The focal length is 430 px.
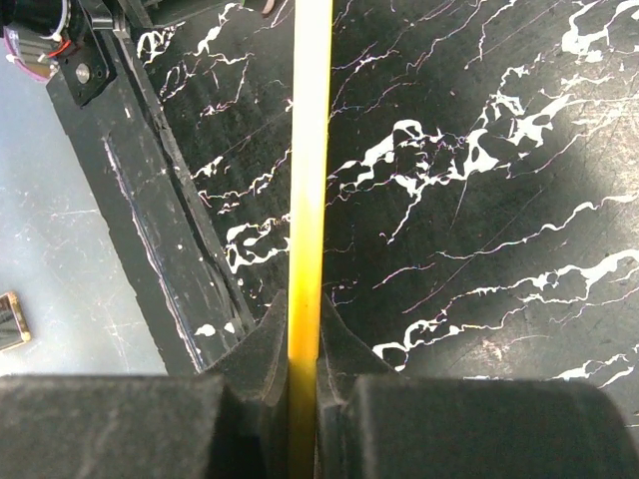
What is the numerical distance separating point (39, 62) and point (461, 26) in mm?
471

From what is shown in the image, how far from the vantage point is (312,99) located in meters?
0.08

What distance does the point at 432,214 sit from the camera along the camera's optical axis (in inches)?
12.22

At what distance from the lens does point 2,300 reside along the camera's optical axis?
635mm

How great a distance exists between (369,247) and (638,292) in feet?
0.57

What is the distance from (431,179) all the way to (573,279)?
11.1 cm

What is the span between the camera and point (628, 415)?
0.901 ft

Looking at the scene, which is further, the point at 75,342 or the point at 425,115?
the point at 75,342

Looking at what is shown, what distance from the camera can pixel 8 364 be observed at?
68.0 cm

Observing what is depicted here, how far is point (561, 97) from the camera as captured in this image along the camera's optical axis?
0.855ft

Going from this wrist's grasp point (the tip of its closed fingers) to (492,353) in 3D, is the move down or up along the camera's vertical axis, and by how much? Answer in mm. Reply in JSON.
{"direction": "down", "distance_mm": 62}

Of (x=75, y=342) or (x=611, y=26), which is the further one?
(x=75, y=342)

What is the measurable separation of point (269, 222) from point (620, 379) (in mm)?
277

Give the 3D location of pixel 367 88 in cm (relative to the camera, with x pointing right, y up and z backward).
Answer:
(3.5, 11.0, -31.6)

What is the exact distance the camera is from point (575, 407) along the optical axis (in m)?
0.03

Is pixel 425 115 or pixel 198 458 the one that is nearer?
pixel 198 458

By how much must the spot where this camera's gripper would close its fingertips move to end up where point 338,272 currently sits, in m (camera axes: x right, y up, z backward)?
(0.027, -0.008, -0.207)

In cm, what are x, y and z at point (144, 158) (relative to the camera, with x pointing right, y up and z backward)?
(-18.1, 8.4, -44.2)

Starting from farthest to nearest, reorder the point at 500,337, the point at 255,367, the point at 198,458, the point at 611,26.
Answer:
the point at 500,337, the point at 611,26, the point at 255,367, the point at 198,458

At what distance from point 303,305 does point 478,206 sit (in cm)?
23.5

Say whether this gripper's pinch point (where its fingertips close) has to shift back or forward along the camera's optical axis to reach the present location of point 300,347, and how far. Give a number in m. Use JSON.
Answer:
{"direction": "back", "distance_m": 0.059}

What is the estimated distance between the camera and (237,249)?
1.326 feet

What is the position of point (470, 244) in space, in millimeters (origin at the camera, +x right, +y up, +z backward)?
(105, -4, -302)

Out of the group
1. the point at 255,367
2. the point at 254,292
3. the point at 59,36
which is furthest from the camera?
the point at 59,36

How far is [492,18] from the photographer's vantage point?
0.885ft

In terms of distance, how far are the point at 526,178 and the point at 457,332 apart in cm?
11.9

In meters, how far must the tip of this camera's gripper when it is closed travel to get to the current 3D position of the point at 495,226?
0.20
